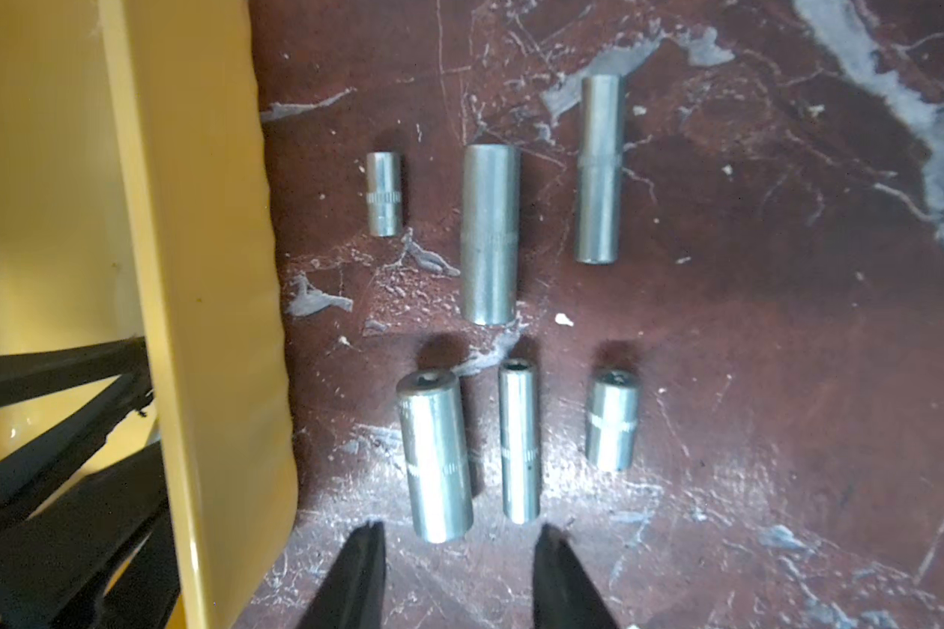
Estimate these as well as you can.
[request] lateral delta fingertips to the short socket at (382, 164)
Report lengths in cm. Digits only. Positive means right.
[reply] -2.3
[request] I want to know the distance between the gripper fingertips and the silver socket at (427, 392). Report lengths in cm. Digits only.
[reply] 6.0
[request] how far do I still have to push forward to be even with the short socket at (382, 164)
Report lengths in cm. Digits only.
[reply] 8.8
